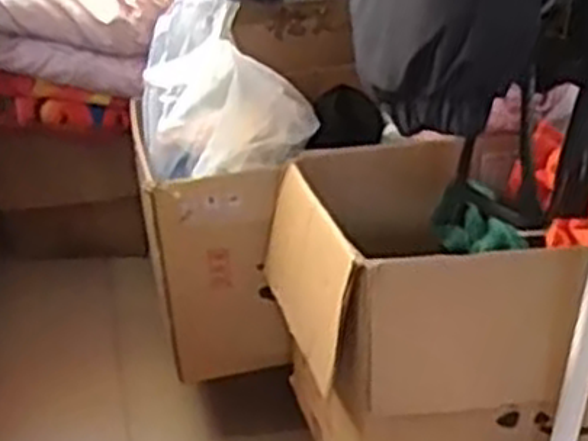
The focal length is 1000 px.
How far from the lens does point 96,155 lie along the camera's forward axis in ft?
5.005

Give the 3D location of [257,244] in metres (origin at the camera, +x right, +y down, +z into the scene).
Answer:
(-0.044, 0.027, 1.139)

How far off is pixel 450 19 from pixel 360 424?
438 mm

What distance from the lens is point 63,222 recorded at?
5.284ft

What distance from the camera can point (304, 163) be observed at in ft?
3.559

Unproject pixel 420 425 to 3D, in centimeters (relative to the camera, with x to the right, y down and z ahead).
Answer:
(11.2, 18.7, 92.5)

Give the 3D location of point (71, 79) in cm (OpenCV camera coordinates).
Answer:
(-32.7, -20.7, 143.0)

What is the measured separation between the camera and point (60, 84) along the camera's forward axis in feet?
4.706

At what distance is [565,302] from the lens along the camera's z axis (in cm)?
90.2

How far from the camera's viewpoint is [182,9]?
1.192m

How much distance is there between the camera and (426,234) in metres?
1.153

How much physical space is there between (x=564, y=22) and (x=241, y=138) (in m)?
0.510

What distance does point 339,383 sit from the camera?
0.911 metres

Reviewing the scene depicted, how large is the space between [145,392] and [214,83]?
44.9cm

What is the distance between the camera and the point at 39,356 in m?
1.681
